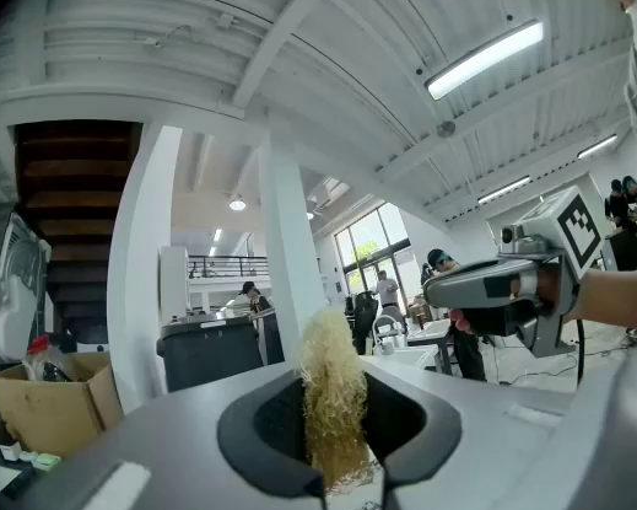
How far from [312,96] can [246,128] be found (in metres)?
0.62

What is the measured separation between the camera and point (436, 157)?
2224mm

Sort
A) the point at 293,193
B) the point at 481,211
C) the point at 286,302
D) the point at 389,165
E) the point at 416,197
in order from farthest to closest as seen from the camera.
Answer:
the point at 481,211 → the point at 416,197 → the point at 389,165 → the point at 293,193 → the point at 286,302

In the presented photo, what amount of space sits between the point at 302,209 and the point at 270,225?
22.0 cm

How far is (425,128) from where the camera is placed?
1721 mm

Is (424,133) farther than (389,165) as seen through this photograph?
No

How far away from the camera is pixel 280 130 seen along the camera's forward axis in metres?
1.34

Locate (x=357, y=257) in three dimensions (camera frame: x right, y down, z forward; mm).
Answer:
(1332, 76, 6197)

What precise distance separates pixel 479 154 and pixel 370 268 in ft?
14.40

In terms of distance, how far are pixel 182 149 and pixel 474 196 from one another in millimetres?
5722

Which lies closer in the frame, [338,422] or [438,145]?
[338,422]

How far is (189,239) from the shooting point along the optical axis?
4904 millimetres

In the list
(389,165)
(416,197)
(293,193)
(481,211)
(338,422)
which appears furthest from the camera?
(481,211)

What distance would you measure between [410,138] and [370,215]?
433.5cm

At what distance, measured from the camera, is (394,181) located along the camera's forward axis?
261.5 cm

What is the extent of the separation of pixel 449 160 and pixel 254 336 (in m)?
3.32

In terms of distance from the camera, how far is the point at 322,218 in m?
5.87

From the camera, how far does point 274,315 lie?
130.9 cm

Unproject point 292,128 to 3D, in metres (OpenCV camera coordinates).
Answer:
(-0.239, -1.102, 1.463)

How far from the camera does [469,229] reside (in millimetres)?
4301

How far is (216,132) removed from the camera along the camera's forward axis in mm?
1175

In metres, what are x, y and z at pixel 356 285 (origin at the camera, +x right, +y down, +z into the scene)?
(1.250, 1.013, 5.955)
